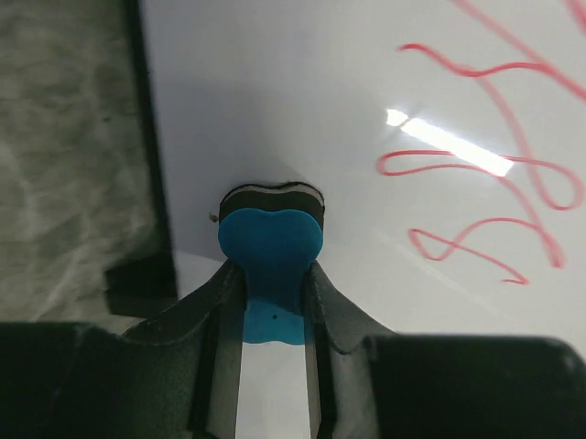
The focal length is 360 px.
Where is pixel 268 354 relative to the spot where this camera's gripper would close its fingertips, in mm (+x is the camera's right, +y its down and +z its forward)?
(-6, 50, 33)

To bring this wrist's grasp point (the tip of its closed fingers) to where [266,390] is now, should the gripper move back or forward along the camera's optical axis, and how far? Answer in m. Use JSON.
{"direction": "forward", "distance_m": 0.053}

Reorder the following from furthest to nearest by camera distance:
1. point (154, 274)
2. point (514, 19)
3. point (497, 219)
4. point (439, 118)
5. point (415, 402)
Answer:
point (154, 274) → point (497, 219) → point (439, 118) → point (514, 19) → point (415, 402)

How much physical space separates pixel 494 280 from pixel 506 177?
0.175ft

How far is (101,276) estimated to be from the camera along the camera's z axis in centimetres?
16.6

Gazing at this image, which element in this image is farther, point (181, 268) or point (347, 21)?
point (181, 268)

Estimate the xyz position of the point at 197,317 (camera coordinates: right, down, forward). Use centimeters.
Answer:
(-2.2, 2.3, 8.4)

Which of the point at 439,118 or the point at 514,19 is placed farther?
the point at 439,118

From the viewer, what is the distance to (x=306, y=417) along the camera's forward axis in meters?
0.21

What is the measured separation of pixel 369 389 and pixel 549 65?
11.5 centimetres

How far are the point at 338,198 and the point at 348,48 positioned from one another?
54mm

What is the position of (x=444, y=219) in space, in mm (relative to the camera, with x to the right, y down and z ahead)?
(62, -1, 144)

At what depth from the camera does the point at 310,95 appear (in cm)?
11.5

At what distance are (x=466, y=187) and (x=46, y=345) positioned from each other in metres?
0.14

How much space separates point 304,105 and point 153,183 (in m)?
0.08

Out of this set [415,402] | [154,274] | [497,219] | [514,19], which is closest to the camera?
[415,402]

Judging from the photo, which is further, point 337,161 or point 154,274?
point 154,274

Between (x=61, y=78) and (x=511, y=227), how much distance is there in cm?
17.5

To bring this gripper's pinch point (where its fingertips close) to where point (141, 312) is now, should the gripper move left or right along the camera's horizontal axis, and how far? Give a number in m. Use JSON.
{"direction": "left", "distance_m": 0.061}

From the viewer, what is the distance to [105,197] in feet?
0.49

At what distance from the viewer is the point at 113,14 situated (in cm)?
12.0

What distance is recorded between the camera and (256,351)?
0.590ft

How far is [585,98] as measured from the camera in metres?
0.11

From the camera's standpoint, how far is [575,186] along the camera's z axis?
0.13 metres

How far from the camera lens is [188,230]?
0.15m

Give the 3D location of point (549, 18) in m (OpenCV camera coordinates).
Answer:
(0.071, -0.056, 0.097)

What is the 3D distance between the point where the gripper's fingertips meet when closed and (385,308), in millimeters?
59
